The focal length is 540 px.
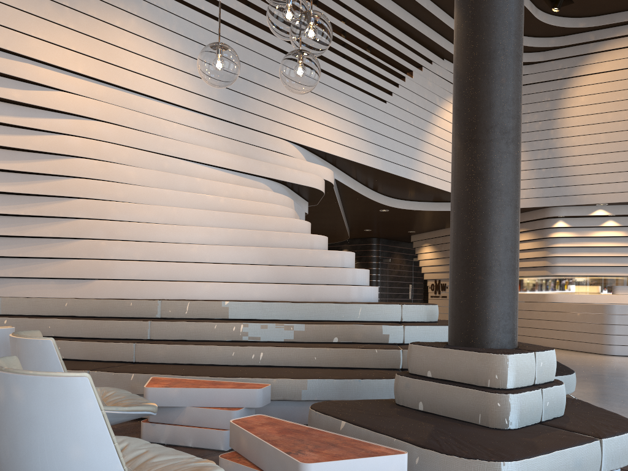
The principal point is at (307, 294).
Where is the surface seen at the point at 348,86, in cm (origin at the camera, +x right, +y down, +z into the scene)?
(57, -290, 757)

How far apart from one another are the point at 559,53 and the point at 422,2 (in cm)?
333

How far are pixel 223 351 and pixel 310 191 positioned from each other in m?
3.35

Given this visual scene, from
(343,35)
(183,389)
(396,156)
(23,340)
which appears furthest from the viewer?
(396,156)

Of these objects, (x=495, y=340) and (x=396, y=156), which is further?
(x=396, y=156)

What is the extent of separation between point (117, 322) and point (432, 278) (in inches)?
434

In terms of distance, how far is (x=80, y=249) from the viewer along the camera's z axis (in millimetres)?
4843

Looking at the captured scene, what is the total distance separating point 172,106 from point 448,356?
13.2 feet

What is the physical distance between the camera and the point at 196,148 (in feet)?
18.5

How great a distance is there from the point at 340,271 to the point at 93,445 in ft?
13.5

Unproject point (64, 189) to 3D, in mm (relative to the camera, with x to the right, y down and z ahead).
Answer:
(-2144, -919, 4769)

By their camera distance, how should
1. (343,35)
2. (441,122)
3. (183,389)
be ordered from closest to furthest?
(183,389) → (343,35) → (441,122)

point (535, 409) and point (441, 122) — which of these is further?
point (441, 122)

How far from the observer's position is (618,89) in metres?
9.53

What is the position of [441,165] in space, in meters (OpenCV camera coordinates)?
(2.36, -2.27, 9.56)

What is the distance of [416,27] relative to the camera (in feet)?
28.1

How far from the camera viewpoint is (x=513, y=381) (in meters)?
2.63

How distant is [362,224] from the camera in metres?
13.1

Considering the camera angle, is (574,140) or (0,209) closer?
(0,209)

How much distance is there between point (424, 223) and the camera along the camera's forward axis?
41.9 feet

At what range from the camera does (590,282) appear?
1085 cm

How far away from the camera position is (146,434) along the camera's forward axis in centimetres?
351

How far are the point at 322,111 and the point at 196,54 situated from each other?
6.68ft
